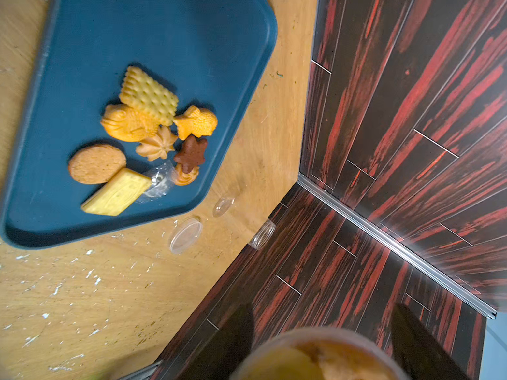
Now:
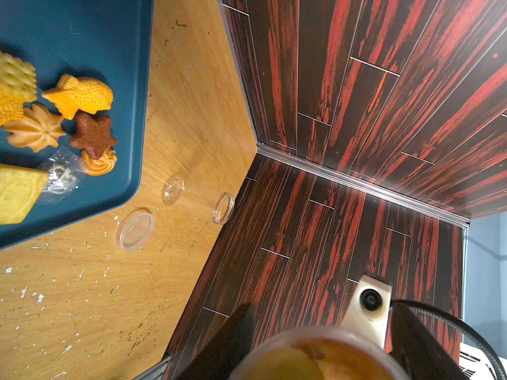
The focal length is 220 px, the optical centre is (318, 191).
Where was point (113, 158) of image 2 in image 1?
[196, 173]
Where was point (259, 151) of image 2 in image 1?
[297, 181]
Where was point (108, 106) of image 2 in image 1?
[210, 133]
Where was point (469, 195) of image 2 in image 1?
[502, 286]
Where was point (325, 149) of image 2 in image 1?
[361, 197]
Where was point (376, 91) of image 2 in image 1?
[430, 163]
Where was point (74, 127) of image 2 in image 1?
[181, 145]
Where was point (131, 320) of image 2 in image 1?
[148, 316]
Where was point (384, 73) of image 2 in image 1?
[443, 151]
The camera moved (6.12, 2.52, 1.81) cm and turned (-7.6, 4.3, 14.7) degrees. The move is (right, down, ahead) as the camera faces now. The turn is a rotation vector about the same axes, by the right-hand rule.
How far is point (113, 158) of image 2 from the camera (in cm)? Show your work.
Same point in image 1: (196, 173)
Lens distortion: small
Without the rotation = (196, 173) rotated by (7.6, -4.3, -14.7) degrees = (168, 178)
Shift in x = 168 - 113 = 55 px
Pixels from centre = 168 - 318 = -150 px
Depth = (focal length · move right - pixels from centre · move ahead) / shift = (220 · 6.12 - (-150) · 1.81) / 55 = (1346.4 - (-271.5)) / 55 = 1617.9 / 55 = 29.4 cm
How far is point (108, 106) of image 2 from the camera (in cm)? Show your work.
Same point in image 1: (210, 133)
Lens distortion: small, but non-square pixels can throw off triangulation
Depth ≈ 26.0 cm
